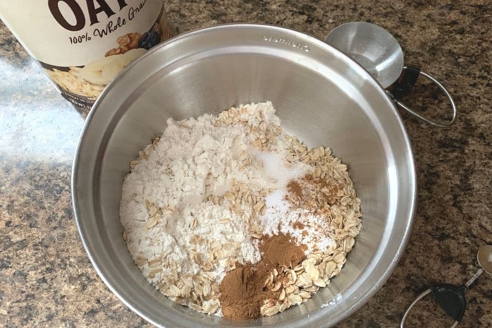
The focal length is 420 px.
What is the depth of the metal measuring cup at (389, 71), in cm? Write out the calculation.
Edges: (341, 24), (453, 122)
Physical size ≈ 13.3 cm
Size in the image = √((453 - 341)² + (122 - 24)²) = 149 px
Distance = focal length · physical size / size in the image = 420 · 13.3 / 149 = 37.5 cm
